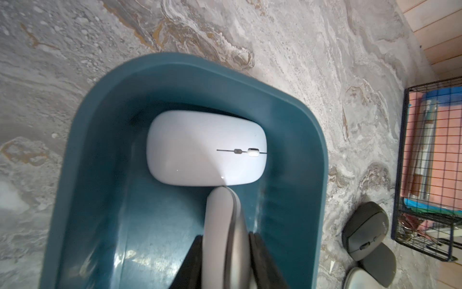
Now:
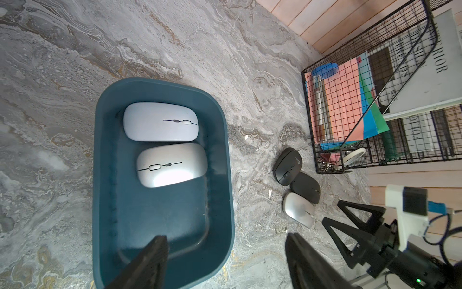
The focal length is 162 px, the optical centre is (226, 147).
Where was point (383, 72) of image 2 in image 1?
out of view
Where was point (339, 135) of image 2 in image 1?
[446, 198]
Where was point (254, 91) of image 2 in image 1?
[344, 108]
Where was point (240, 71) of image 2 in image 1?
[332, 72]
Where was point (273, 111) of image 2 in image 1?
[361, 142]
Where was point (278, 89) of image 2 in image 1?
[373, 110]
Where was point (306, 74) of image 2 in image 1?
[412, 95]
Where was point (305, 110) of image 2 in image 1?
[397, 147]
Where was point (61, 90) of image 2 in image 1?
[39, 50]
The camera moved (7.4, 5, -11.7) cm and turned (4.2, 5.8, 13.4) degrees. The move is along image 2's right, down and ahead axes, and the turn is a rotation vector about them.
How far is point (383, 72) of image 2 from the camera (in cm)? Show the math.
Match in image 1: out of view, so can't triangulate
Depth ≈ 40.5 cm
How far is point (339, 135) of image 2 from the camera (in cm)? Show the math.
Match in image 1: (446, 198)
Lens distortion: small
Corrected for the turn = (446, 198) rotated by (-4.2, -5.8, -13.4) degrees = (413, 159)
Shift in x = 413 - 339 = 74 px
Pixels from centre = 413 - 226 = 187 px
Depth = (focal length * move right - pixels from centre * move ahead) / shift = (162 * 7.4 - 187 * (-11.7)) / 74 = (1198.8 - (-2187.9)) / 74 = 3386.7 / 74 = 45.8 cm
